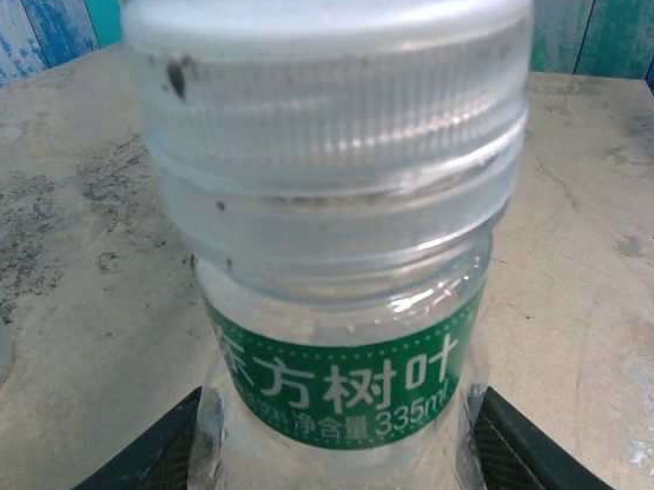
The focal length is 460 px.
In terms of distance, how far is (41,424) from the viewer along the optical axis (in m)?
0.192

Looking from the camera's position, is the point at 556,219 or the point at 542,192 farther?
the point at 542,192

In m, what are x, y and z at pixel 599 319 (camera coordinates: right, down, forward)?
(0.136, 0.037, 0.223)

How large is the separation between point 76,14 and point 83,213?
470mm

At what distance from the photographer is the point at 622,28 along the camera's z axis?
52.4 cm

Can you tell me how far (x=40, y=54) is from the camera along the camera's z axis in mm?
603

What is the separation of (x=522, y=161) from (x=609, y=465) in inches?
9.60

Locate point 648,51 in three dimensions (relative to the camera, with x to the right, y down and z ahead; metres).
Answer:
(0.378, -0.228, 0.528)

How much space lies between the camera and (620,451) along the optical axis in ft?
0.559

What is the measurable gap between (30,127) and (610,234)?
50.3 cm

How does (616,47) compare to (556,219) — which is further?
(616,47)

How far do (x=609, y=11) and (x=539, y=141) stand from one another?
26.9cm

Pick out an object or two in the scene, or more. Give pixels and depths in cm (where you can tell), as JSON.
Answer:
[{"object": "green-labelled bottle", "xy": [337, 382], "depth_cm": 6.6}, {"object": "white cap", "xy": [327, 39]}]

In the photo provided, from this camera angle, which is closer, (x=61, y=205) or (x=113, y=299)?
(x=113, y=299)

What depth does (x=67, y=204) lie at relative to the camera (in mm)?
331

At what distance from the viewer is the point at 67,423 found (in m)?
0.192

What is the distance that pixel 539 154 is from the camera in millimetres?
363

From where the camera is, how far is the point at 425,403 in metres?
0.075
